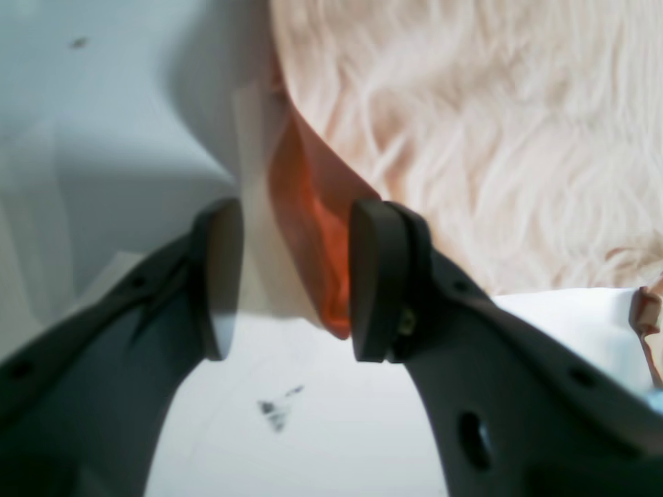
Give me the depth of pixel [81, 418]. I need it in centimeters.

5.7 cm.

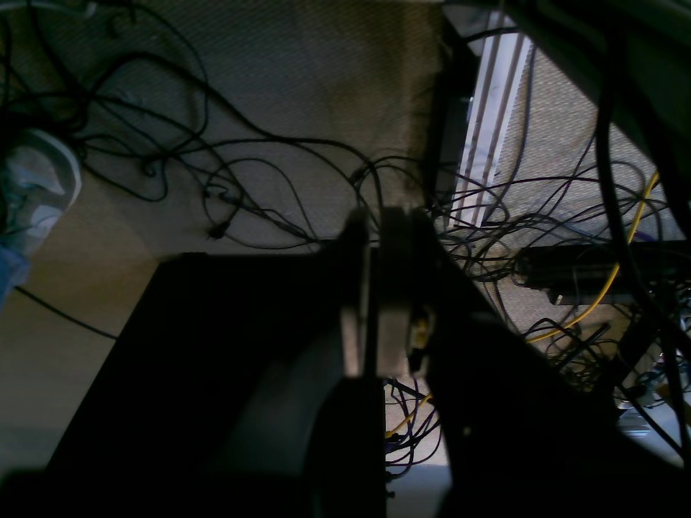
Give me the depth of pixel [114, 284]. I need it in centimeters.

95.0 cm.

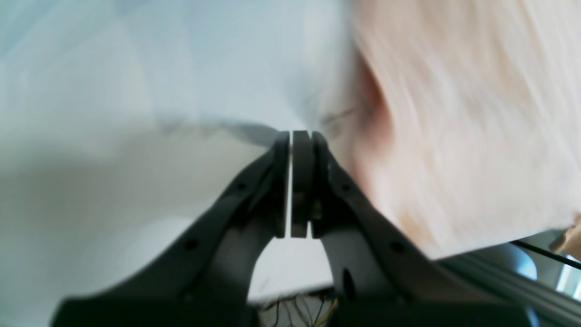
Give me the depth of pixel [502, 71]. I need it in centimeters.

17.4 cm.

